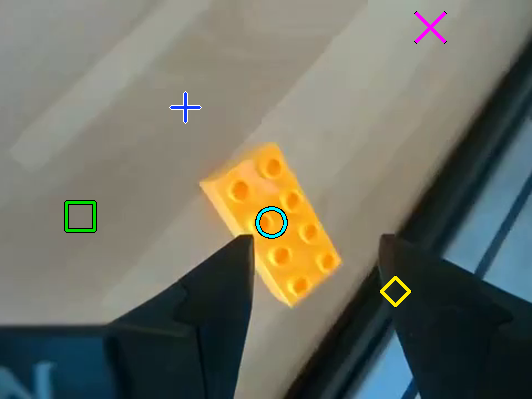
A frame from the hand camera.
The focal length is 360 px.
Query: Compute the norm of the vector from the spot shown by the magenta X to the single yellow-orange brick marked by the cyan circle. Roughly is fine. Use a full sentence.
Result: From the spot shown by the magenta X to the single yellow-orange brick marked by the cyan circle it is 6 in.
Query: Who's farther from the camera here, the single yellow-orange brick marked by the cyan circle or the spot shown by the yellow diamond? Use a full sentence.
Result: Between the single yellow-orange brick marked by the cyan circle and the spot shown by the yellow diamond, the greater distance from the camera belongs to the single yellow-orange brick marked by the cyan circle.
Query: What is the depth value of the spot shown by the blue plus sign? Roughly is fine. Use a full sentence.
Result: The spot shown by the blue plus sign is at a depth of 6 in.
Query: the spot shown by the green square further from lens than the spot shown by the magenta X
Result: no
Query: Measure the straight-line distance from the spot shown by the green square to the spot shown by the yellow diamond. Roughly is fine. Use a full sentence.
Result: The straight-line distance between the spot shown by the green square and the spot shown by the yellow diamond is 5 in.
